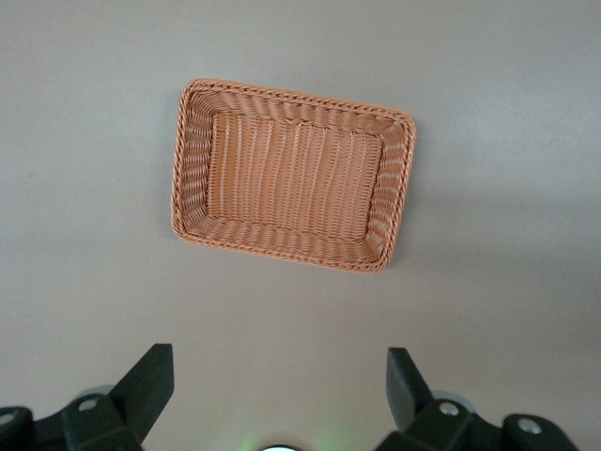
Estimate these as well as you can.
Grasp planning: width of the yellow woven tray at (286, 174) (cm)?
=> 24 cm
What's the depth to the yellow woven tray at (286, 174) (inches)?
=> 23 in
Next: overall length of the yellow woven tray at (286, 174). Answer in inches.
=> 14 in
